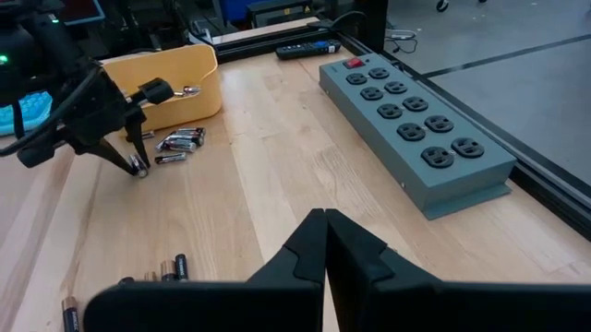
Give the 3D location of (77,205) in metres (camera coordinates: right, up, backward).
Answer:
(-0.284, -0.049, -0.382)

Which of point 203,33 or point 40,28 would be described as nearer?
point 40,28

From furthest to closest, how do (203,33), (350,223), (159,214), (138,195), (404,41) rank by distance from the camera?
(404,41)
(203,33)
(138,195)
(159,214)
(350,223)

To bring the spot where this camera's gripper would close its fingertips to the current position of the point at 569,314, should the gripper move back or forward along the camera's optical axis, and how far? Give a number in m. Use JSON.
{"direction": "back", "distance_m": 0.074}

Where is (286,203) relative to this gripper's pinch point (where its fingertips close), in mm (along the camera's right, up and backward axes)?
(-23, -24, -242)

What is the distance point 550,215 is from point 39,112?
770mm

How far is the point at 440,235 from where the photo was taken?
0.300m

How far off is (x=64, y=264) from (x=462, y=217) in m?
0.428

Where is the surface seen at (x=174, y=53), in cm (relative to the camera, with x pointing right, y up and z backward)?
(-22.1, 20.4, -53.3)

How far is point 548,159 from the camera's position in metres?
1.436

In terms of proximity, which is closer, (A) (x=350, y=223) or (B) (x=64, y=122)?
(A) (x=350, y=223)

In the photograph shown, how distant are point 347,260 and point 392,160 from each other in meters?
0.298

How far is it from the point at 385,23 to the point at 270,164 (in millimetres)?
2275

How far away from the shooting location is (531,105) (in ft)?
5.761

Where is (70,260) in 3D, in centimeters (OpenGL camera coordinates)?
(-24.6, -10.1, -32.1)

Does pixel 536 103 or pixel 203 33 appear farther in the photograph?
pixel 536 103

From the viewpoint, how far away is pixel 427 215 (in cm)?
31.7

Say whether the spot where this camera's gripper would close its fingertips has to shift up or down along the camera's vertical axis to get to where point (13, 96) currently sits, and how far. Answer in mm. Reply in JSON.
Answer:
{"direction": "up", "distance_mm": 81}

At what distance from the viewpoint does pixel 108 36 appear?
2355 millimetres

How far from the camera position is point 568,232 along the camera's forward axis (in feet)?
0.943

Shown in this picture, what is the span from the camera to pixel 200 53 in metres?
0.536

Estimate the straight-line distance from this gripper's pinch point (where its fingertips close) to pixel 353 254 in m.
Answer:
0.039

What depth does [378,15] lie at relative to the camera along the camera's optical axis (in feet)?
7.256

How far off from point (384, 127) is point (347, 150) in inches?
2.35

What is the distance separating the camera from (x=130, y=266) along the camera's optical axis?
30.8 cm

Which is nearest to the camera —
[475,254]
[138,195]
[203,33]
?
[475,254]

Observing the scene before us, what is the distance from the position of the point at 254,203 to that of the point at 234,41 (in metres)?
0.493
